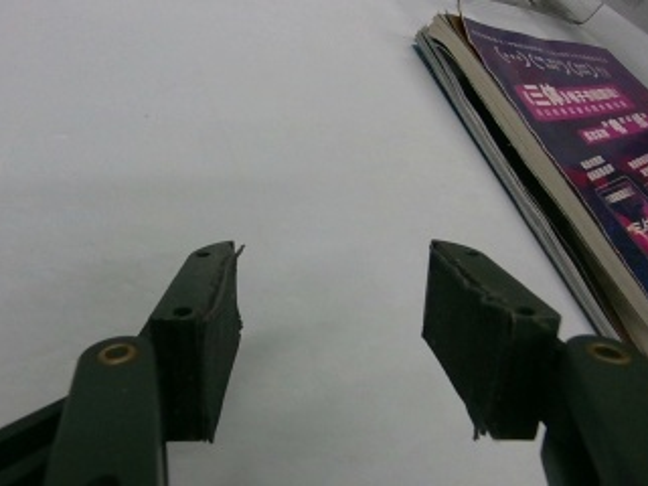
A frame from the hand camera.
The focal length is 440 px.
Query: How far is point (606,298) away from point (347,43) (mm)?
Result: About 185 mm apart.
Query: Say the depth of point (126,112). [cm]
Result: It's about 16.3 cm away.
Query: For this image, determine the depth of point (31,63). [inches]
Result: Somewhere near 6.2 in.
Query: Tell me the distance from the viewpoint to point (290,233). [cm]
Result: Maybe 16.1 cm.
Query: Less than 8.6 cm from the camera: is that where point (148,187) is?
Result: no
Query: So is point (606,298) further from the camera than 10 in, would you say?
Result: no
